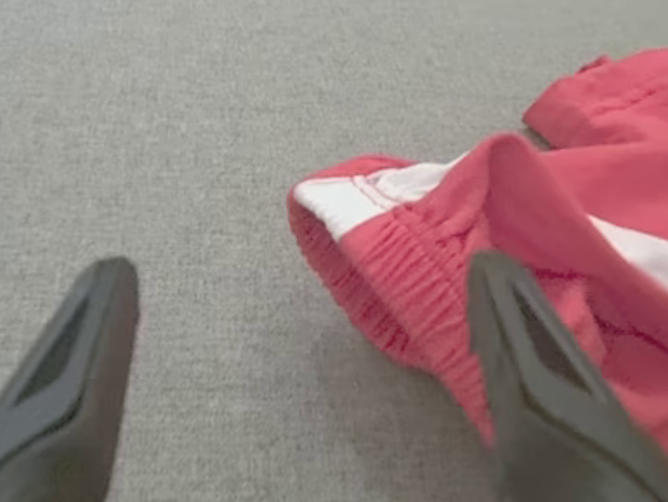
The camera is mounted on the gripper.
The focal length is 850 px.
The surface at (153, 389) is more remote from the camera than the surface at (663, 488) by 13.5cm.
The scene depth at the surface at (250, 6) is 36.9cm.
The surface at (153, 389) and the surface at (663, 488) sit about 15.3cm from each other.
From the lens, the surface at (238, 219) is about 25.5cm away.
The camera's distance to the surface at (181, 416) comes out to 20.4cm.
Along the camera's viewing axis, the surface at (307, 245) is 21.2cm out.
